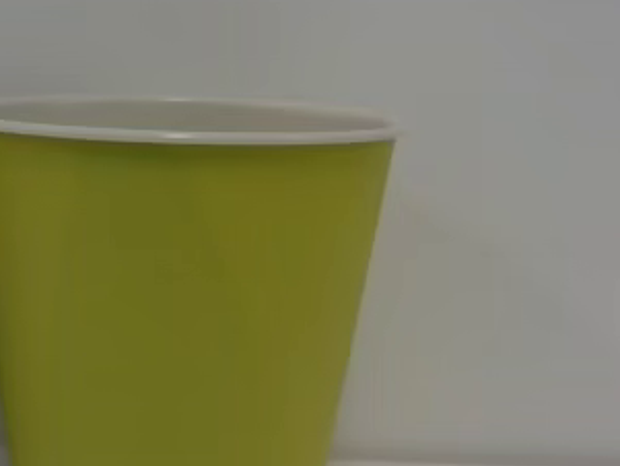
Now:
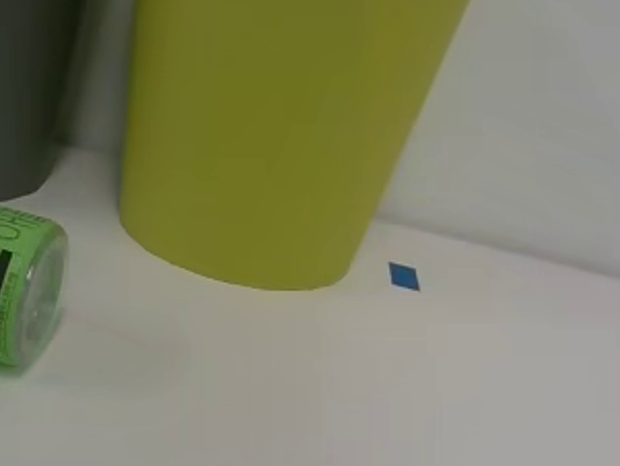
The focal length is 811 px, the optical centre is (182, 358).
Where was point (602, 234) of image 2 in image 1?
[586, 427]
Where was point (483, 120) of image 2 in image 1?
[423, 337]
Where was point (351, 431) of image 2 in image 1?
out of view
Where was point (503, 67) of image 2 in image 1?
[432, 280]
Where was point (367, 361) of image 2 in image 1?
out of view
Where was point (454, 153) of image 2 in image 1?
[400, 376]
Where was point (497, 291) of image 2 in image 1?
out of view
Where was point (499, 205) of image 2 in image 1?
[464, 418]
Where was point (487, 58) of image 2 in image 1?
[412, 275]
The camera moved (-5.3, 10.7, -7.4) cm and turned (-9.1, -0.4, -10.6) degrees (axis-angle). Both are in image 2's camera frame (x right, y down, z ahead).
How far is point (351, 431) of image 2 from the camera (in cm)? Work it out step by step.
Same point in image 1: out of view, so can't triangulate
Depth: about 36.8 cm
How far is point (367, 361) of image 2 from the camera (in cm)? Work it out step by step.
Same point in image 1: out of view, so can't triangulate
Depth: about 42.8 cm
